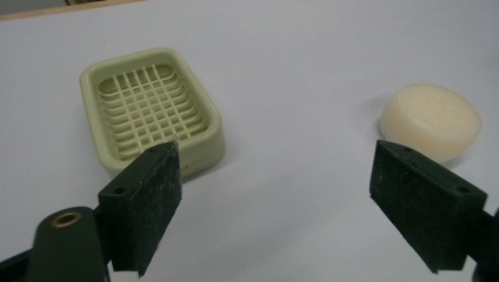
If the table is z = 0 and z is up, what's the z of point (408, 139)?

roughly 2 centimetres

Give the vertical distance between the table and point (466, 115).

roughly 3 centimetres

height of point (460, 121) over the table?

roughly 3 centimetres

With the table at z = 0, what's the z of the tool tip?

roughly 7 centimetres

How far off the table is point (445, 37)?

roughly 0 centimetres

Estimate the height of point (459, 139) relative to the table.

roughly 3 centimetres

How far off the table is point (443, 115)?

roughly 3 centimetres

